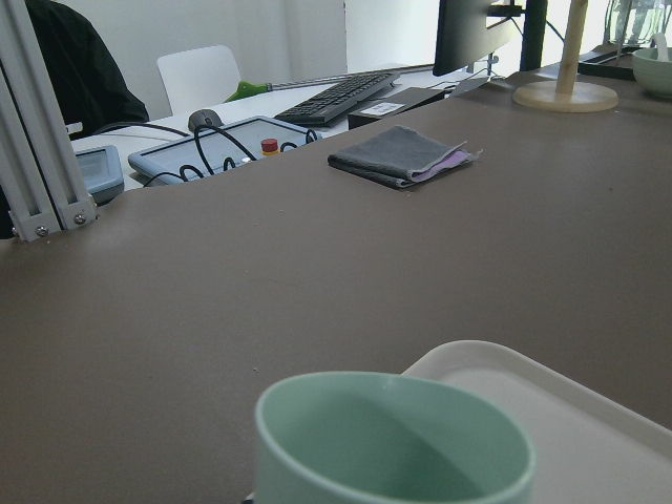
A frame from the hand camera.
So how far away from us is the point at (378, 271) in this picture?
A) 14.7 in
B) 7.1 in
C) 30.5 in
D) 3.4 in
A)
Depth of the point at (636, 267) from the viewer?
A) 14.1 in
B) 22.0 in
A)
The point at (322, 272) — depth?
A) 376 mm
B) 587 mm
A)
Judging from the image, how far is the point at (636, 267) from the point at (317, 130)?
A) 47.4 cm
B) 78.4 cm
B)
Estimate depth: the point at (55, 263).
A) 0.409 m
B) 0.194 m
A)
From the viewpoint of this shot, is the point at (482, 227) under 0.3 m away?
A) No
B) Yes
A)
